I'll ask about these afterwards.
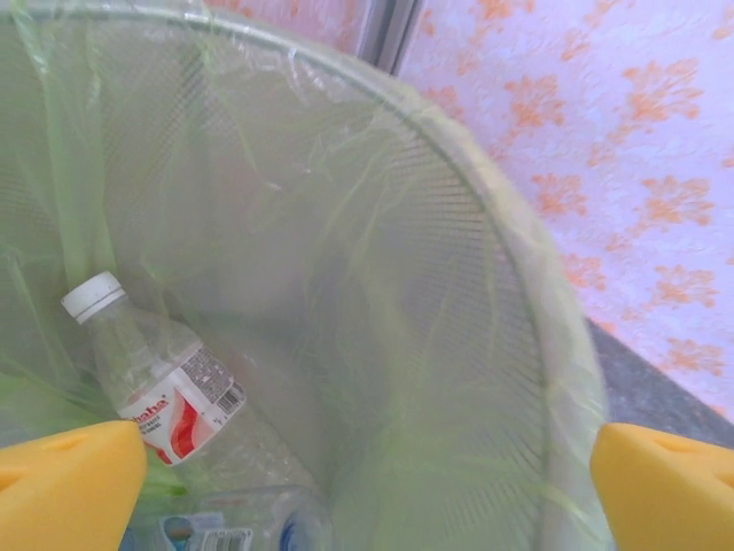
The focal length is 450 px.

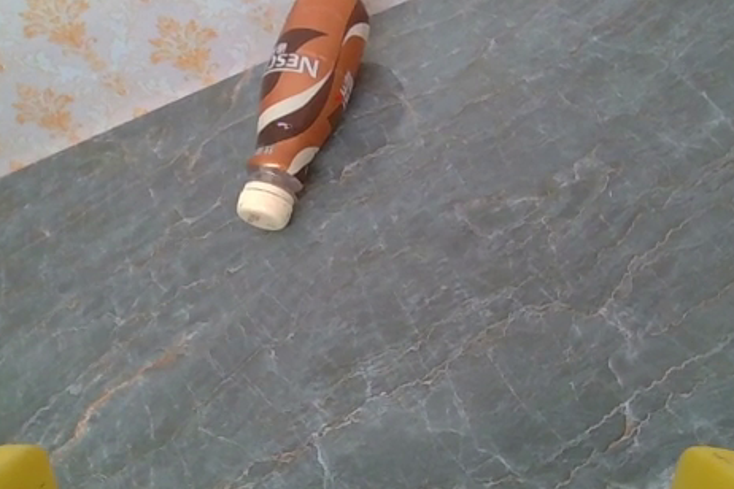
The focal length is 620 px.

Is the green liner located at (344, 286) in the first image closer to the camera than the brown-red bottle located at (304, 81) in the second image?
yes
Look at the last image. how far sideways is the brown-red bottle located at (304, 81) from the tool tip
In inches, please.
left: 1.4 inches
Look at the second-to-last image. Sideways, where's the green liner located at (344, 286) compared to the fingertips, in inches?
left: 0.5 inches
